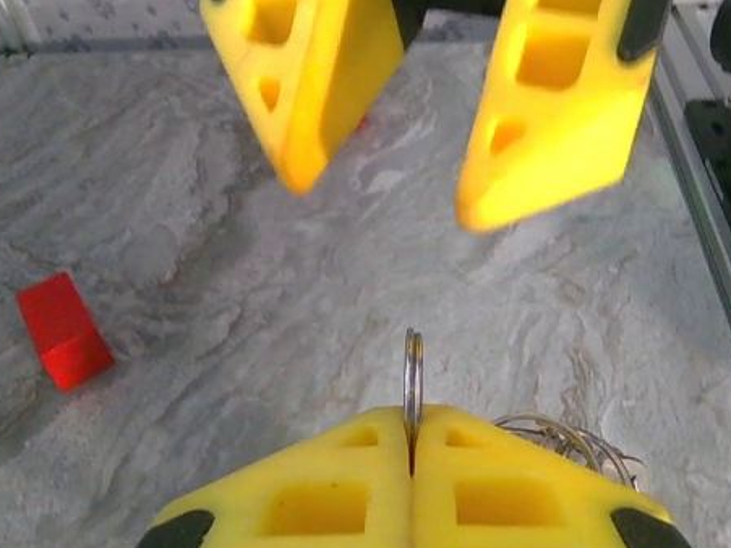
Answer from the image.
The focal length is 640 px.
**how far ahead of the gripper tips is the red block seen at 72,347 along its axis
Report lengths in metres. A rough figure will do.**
0.19 m.

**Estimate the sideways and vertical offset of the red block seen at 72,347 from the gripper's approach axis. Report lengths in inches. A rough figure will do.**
7 in to the left, 5 in down.

